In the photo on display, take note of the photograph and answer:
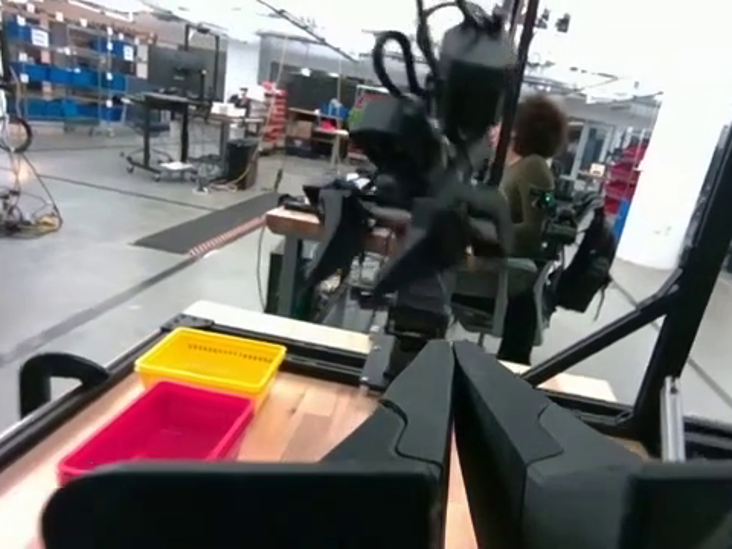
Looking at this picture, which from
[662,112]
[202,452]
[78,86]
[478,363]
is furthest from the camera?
[78,86]

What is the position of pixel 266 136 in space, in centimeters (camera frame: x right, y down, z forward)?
(-106.7, -149.8, 549.5)

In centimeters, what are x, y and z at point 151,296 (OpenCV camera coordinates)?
(-126.7, 13.3, 307.0)

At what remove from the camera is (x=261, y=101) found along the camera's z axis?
5.314 m

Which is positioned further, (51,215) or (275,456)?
(51,215)

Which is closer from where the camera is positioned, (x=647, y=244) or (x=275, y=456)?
(x=275, y=456)

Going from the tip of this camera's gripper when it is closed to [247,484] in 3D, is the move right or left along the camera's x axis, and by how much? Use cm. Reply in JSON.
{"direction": "left", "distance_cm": 2.9}

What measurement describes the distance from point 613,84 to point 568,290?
3.430 meters

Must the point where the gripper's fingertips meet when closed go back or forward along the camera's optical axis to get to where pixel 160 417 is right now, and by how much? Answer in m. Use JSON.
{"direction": "forward", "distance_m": 0.465}

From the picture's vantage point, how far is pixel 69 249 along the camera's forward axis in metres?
3.610

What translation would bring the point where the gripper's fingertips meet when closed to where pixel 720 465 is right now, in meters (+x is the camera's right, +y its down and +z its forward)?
(0.005, -0.006, -0.075)

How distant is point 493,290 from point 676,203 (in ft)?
12.741

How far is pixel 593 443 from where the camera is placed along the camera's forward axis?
0.060 m

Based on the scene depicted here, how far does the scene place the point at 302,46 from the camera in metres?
5.131

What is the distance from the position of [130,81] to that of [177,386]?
19.065 feet

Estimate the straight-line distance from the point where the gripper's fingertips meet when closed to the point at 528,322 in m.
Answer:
1.766

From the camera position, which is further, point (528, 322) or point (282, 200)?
point (282, 200)

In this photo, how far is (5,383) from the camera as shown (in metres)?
2.133

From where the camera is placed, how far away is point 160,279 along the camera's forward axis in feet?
10.923

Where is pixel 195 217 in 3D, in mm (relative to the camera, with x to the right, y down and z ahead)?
(-1550, -526, 4717)

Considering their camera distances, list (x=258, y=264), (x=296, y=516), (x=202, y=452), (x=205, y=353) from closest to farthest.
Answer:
(x=296, y=516) → (x=202, y=452) → (x=205, y=353) → (x=258, y=264)

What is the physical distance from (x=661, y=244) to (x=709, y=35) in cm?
192.6

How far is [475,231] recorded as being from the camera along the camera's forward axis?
0.380 m

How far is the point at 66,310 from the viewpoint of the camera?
2779mm

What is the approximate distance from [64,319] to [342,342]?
2.368 metres

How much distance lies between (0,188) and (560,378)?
453.5 cm

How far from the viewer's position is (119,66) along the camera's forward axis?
5.388 meters
